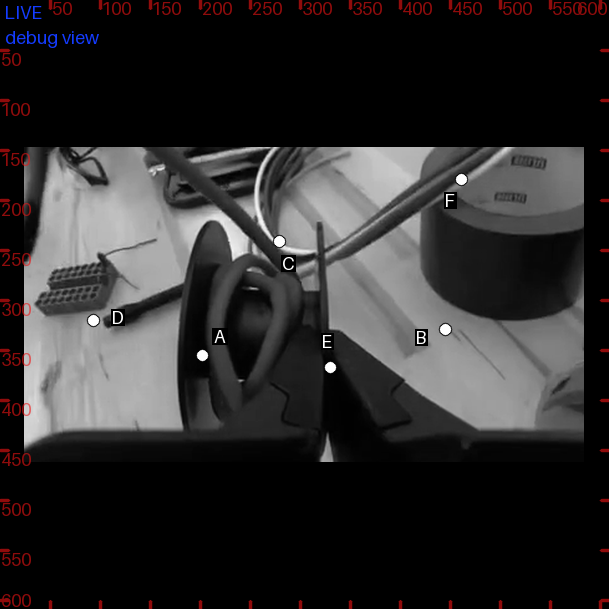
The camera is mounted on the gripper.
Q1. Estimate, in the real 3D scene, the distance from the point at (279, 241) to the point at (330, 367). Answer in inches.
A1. 10in

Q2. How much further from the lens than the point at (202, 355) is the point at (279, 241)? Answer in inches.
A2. 8in

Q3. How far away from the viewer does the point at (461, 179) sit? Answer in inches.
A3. 9in

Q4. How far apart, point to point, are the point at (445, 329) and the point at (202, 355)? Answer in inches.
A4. 7in

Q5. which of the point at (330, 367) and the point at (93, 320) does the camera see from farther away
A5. the point at (93, 320)

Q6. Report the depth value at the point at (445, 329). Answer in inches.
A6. 10in

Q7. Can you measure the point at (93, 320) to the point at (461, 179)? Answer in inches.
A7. 12in

